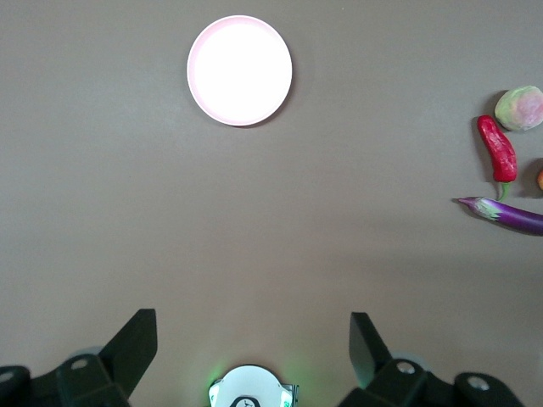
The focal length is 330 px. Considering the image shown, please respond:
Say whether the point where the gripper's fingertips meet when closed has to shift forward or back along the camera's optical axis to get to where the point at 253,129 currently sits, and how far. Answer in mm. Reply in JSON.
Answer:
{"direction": "forward", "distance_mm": 491}

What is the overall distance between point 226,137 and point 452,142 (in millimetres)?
447

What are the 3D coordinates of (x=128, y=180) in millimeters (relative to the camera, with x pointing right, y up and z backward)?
(-304, 56, -684)

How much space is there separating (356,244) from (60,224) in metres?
0.637

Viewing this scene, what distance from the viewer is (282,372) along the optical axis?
740 millimetres

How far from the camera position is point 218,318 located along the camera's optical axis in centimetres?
72.6

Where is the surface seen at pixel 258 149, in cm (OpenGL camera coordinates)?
(-3.2, 11.6, -66.2)

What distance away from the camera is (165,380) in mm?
758

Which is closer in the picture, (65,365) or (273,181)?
(65,365)

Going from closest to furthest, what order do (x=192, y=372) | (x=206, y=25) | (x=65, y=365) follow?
(x=65, y=365) → (x=206, y=25) → (x=192, y=372)

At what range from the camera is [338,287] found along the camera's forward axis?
0.702 m

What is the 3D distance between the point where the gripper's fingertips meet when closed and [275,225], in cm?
52.3

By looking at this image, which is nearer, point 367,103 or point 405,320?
point 367,103

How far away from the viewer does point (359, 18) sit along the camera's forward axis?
0.614m

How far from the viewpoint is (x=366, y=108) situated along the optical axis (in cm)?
64.1

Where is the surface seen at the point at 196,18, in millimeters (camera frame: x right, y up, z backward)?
(-149, 362, -626)

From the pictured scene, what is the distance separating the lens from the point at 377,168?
65.8 centimetres

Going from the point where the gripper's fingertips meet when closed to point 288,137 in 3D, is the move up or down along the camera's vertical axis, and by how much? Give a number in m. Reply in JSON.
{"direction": "up", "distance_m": 0.200}

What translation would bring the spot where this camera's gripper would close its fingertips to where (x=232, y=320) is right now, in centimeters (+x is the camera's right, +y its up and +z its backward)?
(-8.1, -18.7, -56.1)

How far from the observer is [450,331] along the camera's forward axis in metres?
0.706

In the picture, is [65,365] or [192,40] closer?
[65,365]

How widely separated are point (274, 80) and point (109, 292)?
1.890 ft

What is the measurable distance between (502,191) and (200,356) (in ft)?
2.403

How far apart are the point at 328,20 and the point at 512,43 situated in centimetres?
34.4

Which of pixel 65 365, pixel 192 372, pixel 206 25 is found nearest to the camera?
pixel 65 365

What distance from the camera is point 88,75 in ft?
2.142

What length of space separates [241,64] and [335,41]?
0.185 meters
